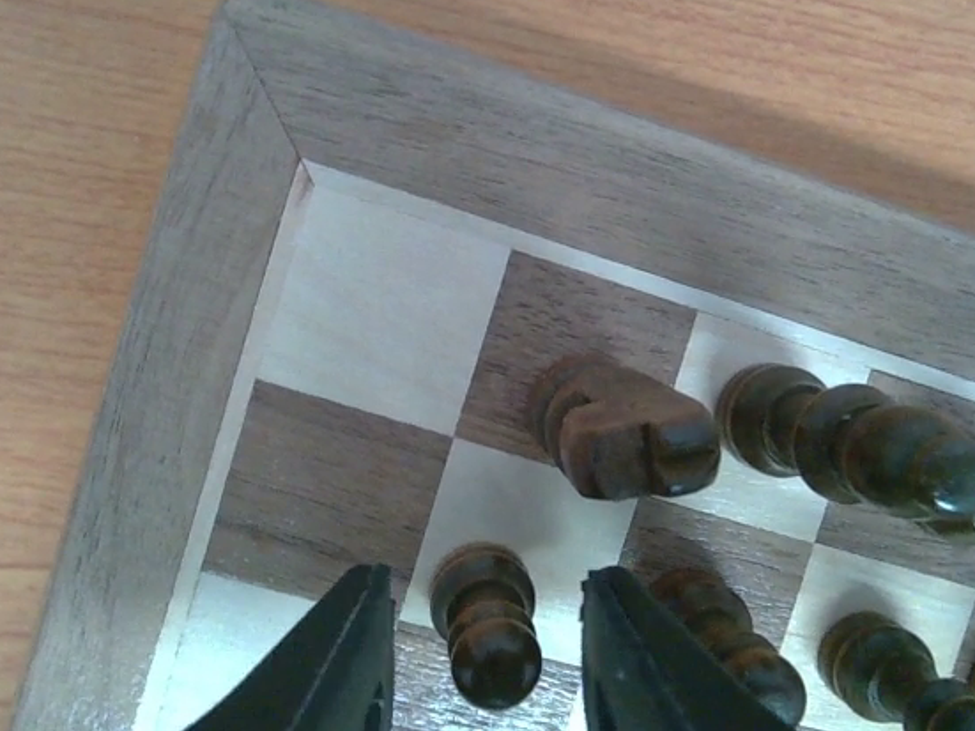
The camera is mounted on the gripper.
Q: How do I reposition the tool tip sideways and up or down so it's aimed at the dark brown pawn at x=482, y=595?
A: 0.1 centimetres to the left, then 0.2 centimetres up
